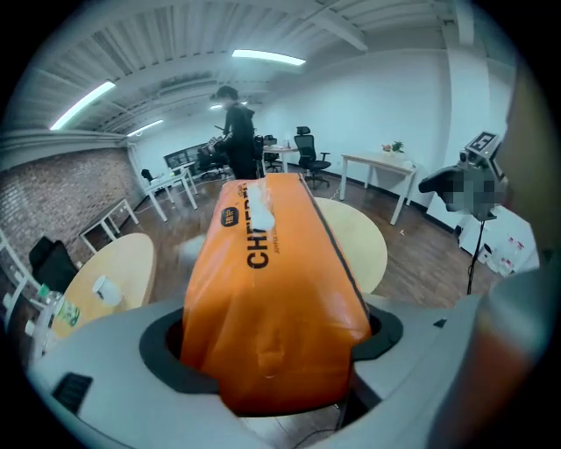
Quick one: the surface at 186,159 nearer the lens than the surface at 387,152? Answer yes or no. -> No.
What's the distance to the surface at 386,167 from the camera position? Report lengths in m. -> Roughly 1.28m.
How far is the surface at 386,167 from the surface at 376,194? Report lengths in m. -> Roughly 1.19m.
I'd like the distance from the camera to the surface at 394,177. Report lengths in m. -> Roughly 1.95m.
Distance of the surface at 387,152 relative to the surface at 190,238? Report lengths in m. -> Roughly 3.39m.
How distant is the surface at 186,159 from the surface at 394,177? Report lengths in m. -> Roughly 6.98m.
